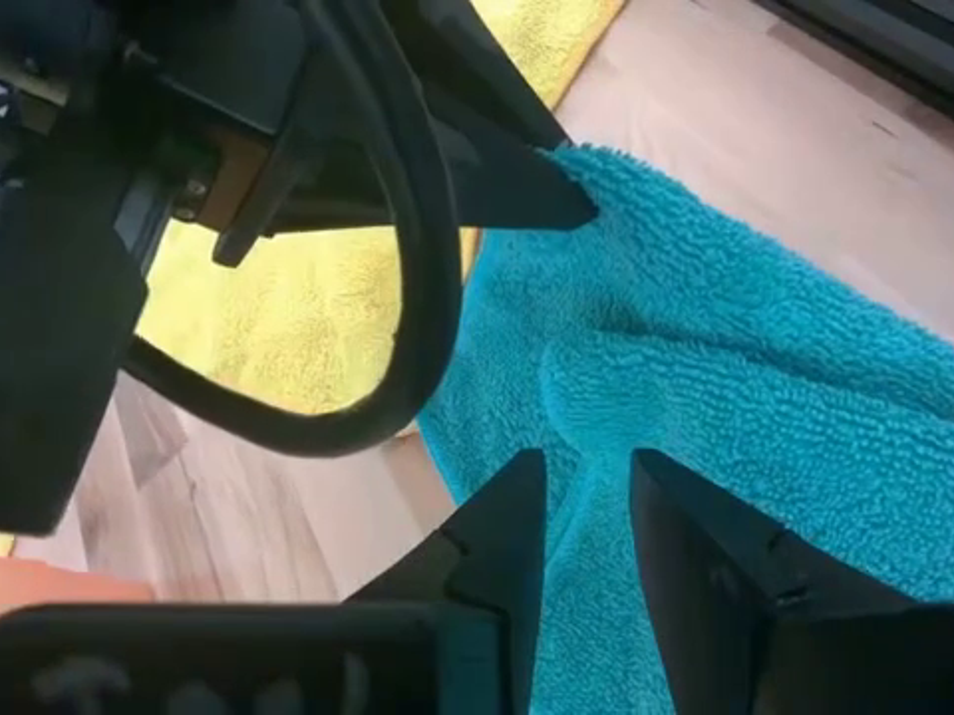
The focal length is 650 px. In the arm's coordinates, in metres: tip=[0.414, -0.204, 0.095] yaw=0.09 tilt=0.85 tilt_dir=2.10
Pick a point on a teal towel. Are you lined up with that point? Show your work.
Teal towel: pixel (662, 336)
Where the gripper would land, going straight down: (710, 536)
Offset right in the picture ≈ 0.004 m
Offset up in the picture ≈ 0.043 m
Picture right, in the arm's axes = (cos(yaw), sin(yaw)) = (cos(0.09), sin(0.09)) = (0.996, 0.090)
Picture up, in the arm's axes = (-sin(yaw), cos(yaw)) = (-0.090, 0.996)
Move = offset right * picture right + offset up * picture up = 0.004 * (0.996, 0.090) + 0.043 * (-0.090, 0.996) = (0.000, 0.043) m
Target = tip + move = (0.414, -0.204) + (0.000, 0.043) = (0.414, -0.161) m
Length of the move = sqrt(0.000^2 + 0.043^2) = 0.043 m
Lined up (within 0.02 m)? 0.043 >= 0.02, so no
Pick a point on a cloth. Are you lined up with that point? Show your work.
Cloth: pixel (277, 326)
Where the gripper would land, going straight down: (710, 536)
Offset right in the picture ≈ -0.190 m
Offset up in the picture ≈ 0.107 m
Picture right, in the arm's axes = (cos(yaw), sin(yaw)) = (cos(0.09), sin(0.09)) = (0.996, 0.090)
Picture up, in the arm's axes = (-sin(yaw), cos(yaw)) = (-0.090, 0.996)
Move = offset right * picture right + offset up * picture up = -0.190 * (0.996, 0.090) + 0.107 * (-0.090, 0.996) = (-0.199, 0.089) m
Target = tip + move = (0.414, -0.204) + (-0.199, 0.089) = (0.215, -0.115) m
Length of the move = sqrt((-0.199)^2 + 0.089^2) = 0.218 m
Lined up (within 0.02 m)? 0.218 >= 0.02, so no
